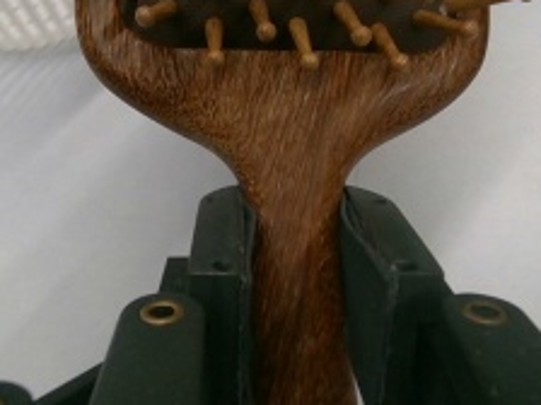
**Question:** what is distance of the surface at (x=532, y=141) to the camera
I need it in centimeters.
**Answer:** About 18.3cm.

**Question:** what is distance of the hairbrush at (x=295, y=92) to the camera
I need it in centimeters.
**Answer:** About 8.7cm.

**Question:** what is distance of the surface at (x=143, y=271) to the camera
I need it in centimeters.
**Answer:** About 16.8cm.

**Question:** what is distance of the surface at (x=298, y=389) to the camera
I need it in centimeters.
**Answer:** About 8.3cm.

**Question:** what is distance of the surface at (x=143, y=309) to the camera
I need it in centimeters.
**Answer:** About 6.8cm.

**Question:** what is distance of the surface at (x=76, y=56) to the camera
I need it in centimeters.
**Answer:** About 20.9cm.

